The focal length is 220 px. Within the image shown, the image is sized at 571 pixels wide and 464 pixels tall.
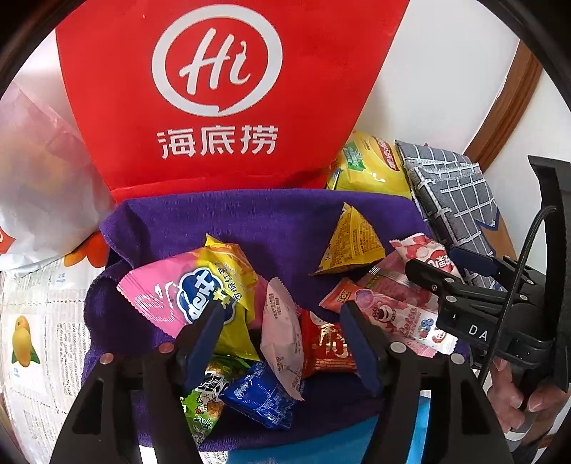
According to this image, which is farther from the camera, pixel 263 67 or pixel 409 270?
pixel 409 270

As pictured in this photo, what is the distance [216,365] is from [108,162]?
7.03 inches

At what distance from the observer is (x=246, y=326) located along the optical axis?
125mm

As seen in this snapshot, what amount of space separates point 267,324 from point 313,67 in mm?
168

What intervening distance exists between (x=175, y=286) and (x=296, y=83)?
0.15 m

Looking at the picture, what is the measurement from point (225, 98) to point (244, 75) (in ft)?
0.07

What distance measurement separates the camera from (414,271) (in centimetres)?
14.6

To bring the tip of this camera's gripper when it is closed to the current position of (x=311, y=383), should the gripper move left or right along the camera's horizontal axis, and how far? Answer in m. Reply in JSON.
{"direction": "right", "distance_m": 0.023}

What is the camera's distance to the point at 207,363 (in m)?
0.08

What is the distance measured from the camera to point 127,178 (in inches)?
6.07

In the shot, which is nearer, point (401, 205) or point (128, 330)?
point (128, 330)

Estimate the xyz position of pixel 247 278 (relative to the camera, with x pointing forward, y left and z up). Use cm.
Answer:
(14.0, 2.2, -2.0)

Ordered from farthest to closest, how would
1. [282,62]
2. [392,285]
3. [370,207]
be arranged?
[370,207]
[392,285]
[282,62]

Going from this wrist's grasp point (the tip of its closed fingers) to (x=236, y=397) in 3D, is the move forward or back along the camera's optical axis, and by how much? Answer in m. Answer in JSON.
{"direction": "back", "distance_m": 0.018}

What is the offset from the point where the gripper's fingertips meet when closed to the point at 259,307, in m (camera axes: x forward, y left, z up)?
(0.007, 0.014, -0.003)

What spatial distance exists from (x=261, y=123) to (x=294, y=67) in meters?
0.05

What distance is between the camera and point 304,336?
0.517ft

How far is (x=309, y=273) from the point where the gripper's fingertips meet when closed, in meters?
0.08

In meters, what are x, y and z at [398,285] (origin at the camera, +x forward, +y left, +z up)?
(0.163, -0.098, -0.031)

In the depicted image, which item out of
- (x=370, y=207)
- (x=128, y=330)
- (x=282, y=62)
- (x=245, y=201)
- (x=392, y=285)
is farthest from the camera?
(x=370, y=207)

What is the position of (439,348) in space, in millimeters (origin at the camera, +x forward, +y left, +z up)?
(124, -122, -78)

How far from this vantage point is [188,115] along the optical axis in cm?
12.4

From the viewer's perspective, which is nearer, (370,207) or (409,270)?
(409,270)

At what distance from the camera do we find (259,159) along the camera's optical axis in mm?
173

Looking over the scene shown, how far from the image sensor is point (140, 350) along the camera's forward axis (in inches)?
5.33

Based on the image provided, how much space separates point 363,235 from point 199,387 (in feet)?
0.54

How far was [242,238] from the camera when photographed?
0.21 m
